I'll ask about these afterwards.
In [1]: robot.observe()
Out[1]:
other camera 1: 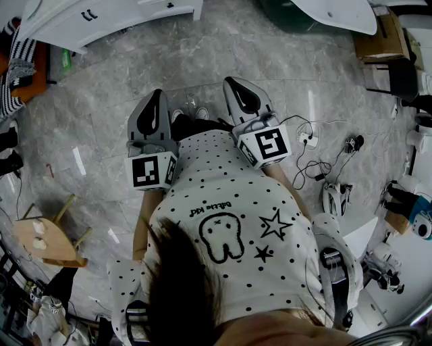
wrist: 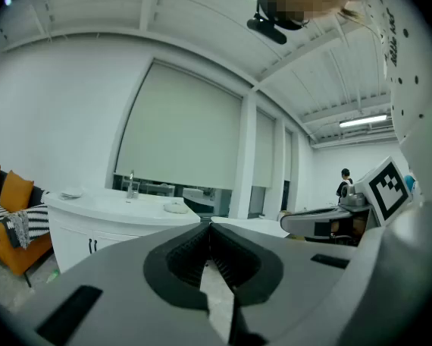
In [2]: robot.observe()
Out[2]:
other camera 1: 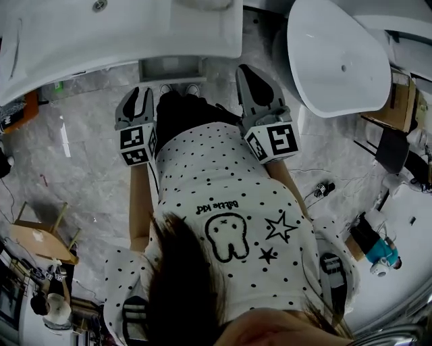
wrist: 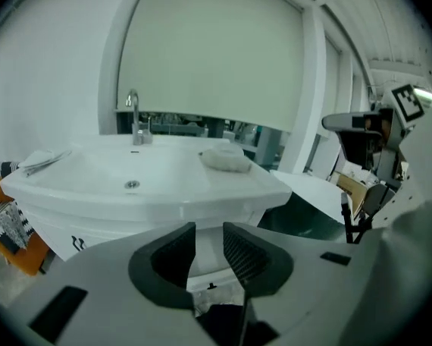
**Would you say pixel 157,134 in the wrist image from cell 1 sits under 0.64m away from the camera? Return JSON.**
{"result": false}

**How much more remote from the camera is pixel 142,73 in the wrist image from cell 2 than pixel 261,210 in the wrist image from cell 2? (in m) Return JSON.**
{"result_m": 0.22}

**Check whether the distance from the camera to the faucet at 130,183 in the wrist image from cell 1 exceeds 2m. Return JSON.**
{"result": false}

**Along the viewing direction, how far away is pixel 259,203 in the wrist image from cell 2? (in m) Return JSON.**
{"result_m": 0.25}

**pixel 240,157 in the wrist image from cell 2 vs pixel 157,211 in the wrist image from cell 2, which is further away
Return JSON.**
{"result": "pixel 240,157 in the wrist image from cell 2"}

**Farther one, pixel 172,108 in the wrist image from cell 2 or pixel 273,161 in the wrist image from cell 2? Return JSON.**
{"result": "pixel 273,161 in the wrist image from cell 2"}

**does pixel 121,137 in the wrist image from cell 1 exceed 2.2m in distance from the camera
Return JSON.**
{"result": false}

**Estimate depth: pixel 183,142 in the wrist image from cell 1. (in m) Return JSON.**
{"result_m": 1.32}

